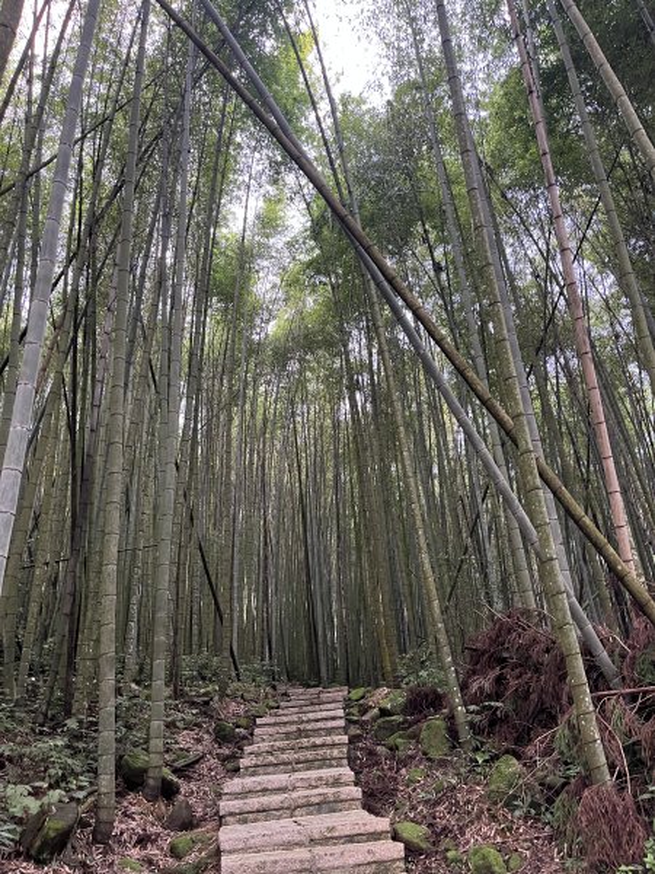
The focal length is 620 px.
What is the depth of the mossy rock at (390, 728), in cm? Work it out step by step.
Edges: (373, 738), (401, 718)
Actual size: about 21.7 cm
Size in the image = sqrt((401 - 373)^2 + (738 - 718)^2) = 34 px
Depth = focal length * actual size / size in the image = 620 * 21.7 / 34 = 395.7 cm
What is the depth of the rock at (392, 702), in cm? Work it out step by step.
Edges: (379, 702), (405, 702)
Actual size: about 18.3 cm
Size in the image = 405 - 379 = 26 px
Depth = focal length * actual size / size in the image = 620 * 18.3 / 26 = 436.4 cm
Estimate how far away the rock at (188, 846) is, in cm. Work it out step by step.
Edges: (169, 855), (212, 834)
Actual size: about 19.9 cm
Size in the image = sqrt((212 - 169)^2 + (855 - 834)^2) = 48 px
Depth = focal length * actual size / size in the image = 620 * 19.9 / 48 = 257.0 cm
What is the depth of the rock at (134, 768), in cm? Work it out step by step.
Edges: (132, 750), (132, 790)
Actual size: about 19.4 cm
Size in the image = 790 - 750 = 40 px
Depth = focal length * actual size / size in the image = 620 * 19.4 / 40 = 300.7 cm
